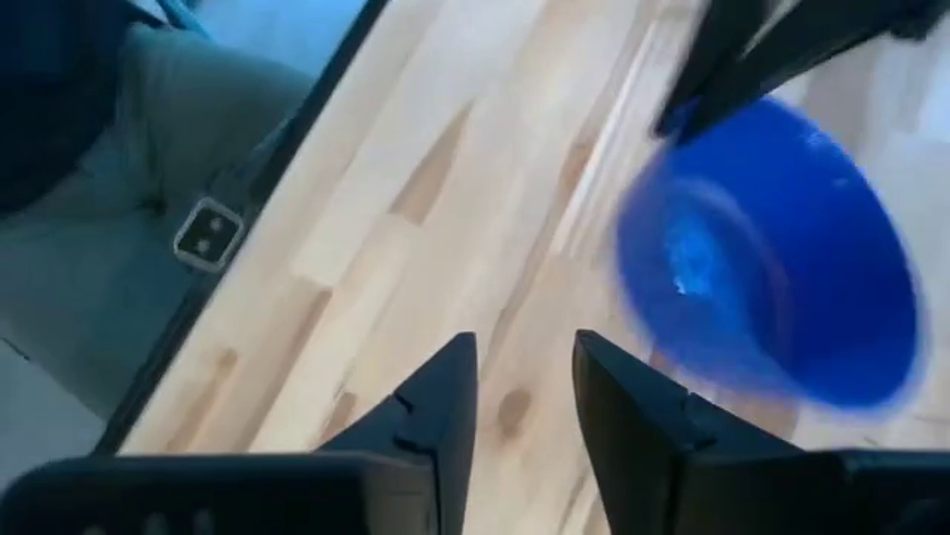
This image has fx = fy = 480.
(1) Looking at the gripper, is the blue bowl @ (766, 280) off to its left or its right?
Solution: right
(2) fingertips to the blue bowl, forward component along the gripper's axis only, in inches?
Solution: roughly 3.3 inches
